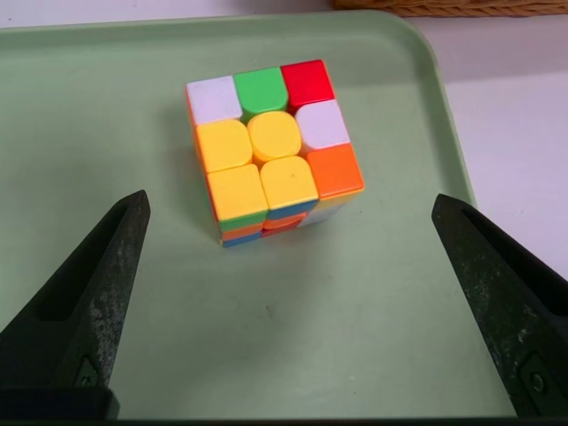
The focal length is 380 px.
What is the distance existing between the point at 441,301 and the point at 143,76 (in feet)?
0.633

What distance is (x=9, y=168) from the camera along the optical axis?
17.7 centimetres

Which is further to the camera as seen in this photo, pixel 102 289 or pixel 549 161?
pixel 549 161

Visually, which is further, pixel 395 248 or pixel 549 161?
pixel 549 161

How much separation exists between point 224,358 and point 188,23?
172mm

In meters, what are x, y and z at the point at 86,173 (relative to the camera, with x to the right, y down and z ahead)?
(-0.097, -0.019, 0.182)

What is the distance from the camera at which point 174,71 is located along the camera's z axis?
7.97 inches

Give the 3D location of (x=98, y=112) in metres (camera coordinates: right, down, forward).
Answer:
(-0.096, -0.052, 0.191)

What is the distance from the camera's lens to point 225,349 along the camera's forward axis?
6.81 inches

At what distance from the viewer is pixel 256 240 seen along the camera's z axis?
188 millimetres

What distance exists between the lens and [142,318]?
0.170 metres

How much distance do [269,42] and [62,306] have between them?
0.606 feet

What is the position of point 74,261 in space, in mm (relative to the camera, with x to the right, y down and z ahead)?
(-48, 11, 84)

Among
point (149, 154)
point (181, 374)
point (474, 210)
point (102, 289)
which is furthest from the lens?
point (149, 154)

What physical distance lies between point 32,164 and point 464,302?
0.225m

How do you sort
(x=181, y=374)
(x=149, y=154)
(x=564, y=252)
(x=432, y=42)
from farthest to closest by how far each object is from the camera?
(x=432, y=42), (x=564, y=252), (x=149, y=154), (x=181, y=374)

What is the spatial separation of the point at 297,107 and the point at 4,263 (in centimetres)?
14.9

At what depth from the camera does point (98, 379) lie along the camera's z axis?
0.078 metres

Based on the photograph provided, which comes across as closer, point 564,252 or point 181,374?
point 181,374

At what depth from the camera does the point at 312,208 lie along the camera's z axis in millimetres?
150

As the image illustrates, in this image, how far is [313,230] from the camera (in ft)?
0.635

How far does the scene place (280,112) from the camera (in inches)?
5.64

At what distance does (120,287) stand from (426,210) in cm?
16.3
